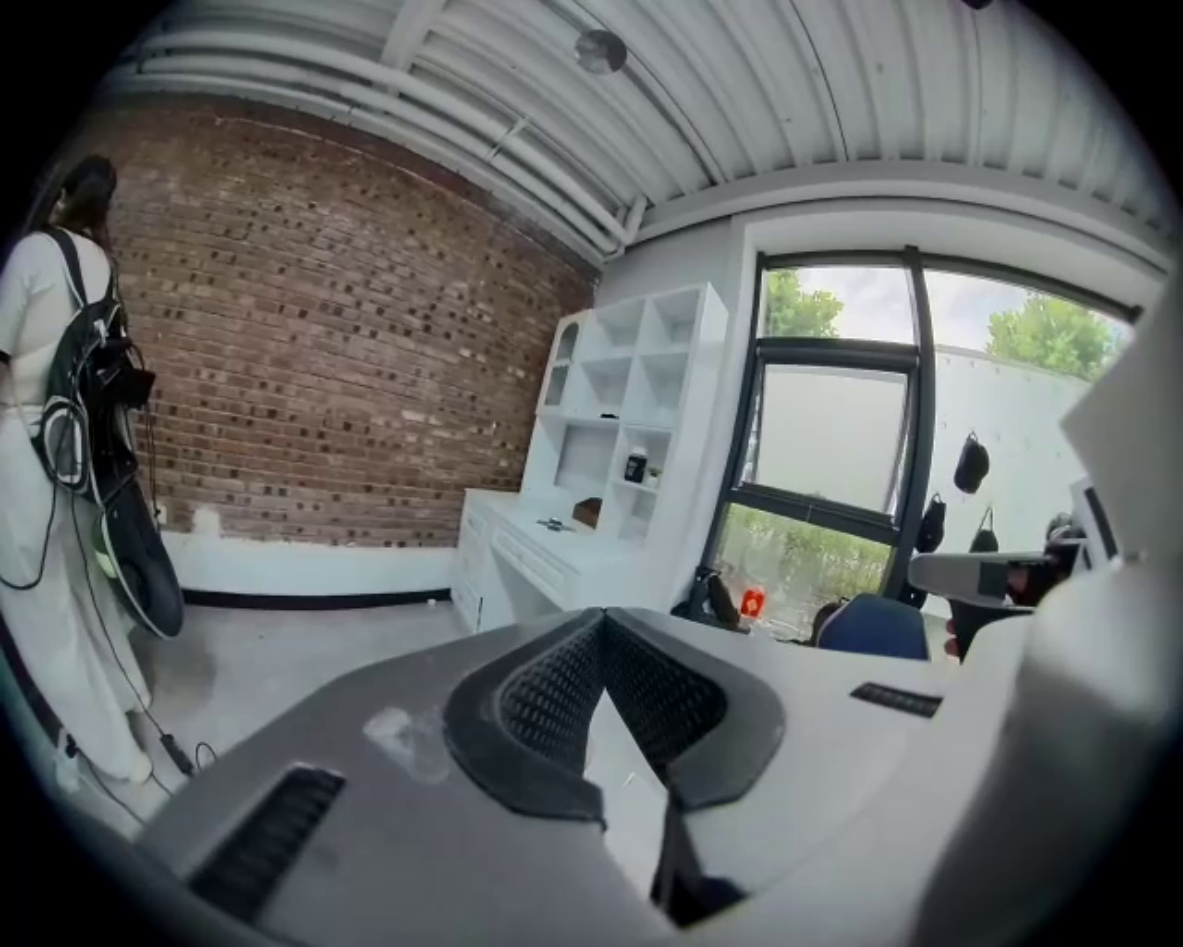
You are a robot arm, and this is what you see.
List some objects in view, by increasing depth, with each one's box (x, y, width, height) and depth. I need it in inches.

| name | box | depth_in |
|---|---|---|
| white desk with shelves | [453, 285, 275, 348] | 47.9 |
| brown box | [571, 498, 32, 31] | 51.0 |

